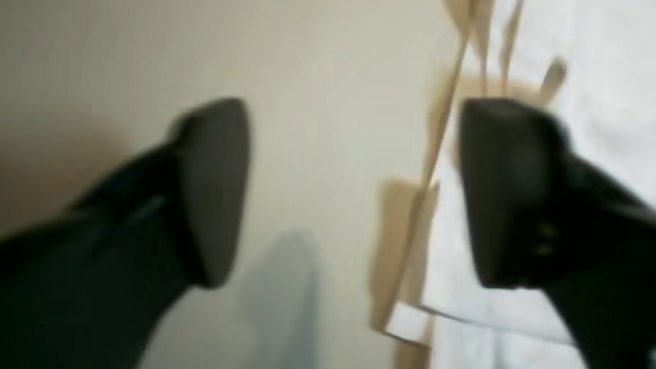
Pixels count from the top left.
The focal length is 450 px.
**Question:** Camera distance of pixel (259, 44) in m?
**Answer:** Approximately 0.252 m.

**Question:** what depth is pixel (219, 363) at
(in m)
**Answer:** Approximately 0.226 m.

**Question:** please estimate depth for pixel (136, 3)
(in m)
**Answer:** Approximately 0.263 m.

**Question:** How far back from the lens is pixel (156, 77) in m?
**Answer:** Approximately 0.254 m.

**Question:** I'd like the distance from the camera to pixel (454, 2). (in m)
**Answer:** Approximately 0.244 m.

